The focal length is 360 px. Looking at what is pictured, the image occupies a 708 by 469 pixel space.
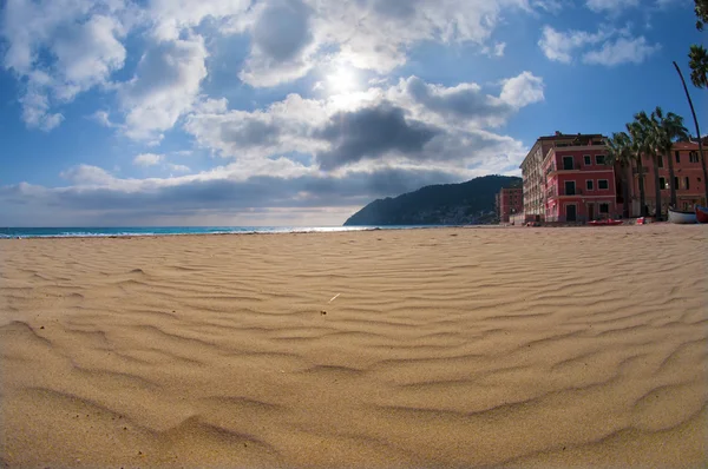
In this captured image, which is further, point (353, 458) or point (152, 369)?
point (152, 369)

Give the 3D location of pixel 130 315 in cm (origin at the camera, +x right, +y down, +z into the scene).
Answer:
(-177, 64, 284)

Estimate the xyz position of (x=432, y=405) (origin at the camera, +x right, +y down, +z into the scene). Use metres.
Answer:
(0.35, 0.77, 1.60)

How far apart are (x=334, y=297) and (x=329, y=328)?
79cm

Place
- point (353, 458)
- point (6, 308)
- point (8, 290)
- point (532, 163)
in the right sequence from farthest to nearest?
point (532, 163), point (8, 290), point (6, 308), point (353, 458)

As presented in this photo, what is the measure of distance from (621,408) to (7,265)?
295 inches

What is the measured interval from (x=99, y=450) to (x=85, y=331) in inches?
57.5

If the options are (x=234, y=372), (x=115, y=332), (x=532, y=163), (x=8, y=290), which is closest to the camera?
(x=234, y=372)

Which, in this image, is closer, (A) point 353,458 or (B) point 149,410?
(A) point 353,458

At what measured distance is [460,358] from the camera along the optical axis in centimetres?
205

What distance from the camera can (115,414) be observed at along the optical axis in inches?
61.3

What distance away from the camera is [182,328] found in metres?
2.55

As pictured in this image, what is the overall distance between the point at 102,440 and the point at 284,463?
2.45 feet

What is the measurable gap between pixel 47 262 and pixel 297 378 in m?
6.14

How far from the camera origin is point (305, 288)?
147 inches

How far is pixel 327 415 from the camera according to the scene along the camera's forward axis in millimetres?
1538

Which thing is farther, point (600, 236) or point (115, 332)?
point (600, 236)

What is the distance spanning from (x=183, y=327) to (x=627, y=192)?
181 feet

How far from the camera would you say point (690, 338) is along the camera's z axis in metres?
2.39

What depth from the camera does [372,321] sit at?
2691 millimetres

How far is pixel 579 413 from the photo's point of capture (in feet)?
5.13

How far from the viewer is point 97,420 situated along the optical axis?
1.52 meters

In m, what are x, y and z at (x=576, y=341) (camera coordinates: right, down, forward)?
(1.44, 0.69, 2.31)
